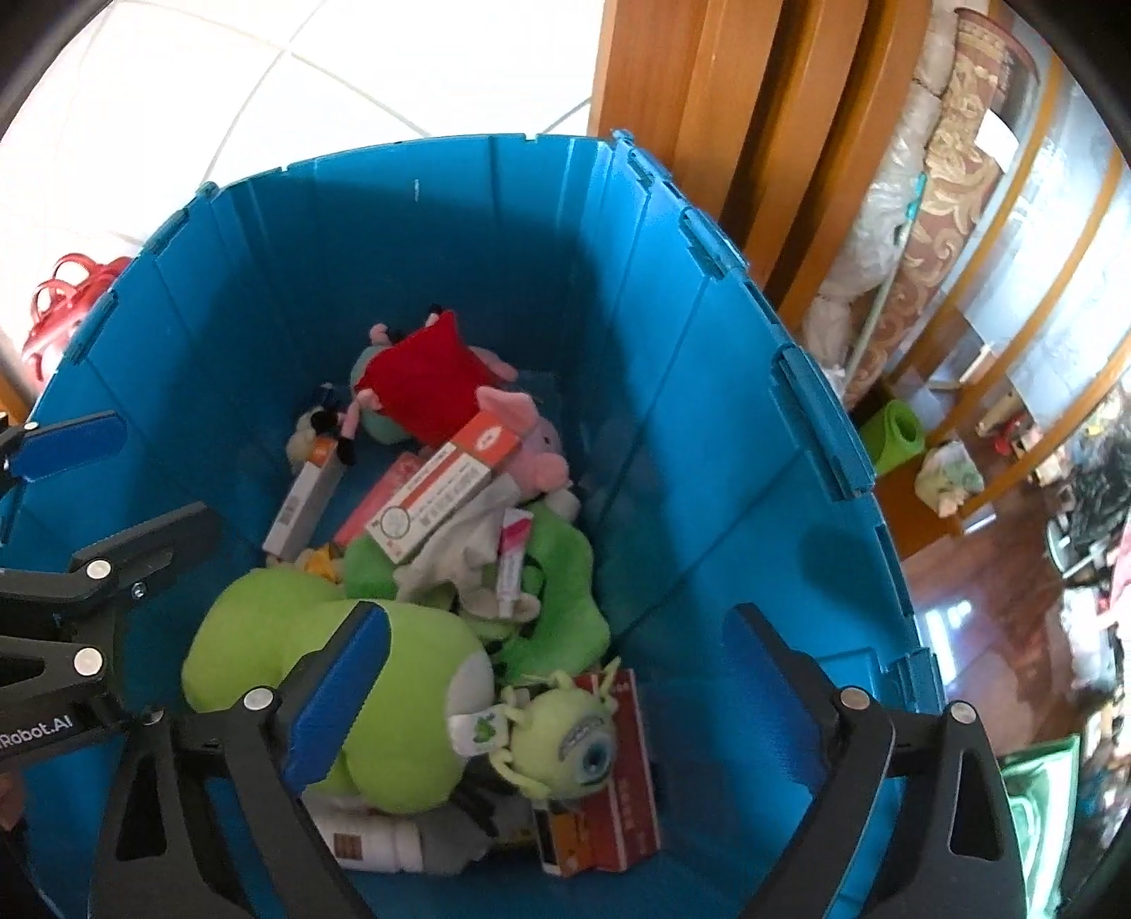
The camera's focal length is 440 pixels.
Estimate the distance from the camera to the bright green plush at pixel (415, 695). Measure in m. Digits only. 0.188
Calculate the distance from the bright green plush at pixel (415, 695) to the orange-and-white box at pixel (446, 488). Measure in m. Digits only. 0.165
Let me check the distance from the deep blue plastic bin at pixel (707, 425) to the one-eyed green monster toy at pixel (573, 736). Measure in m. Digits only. 0.172
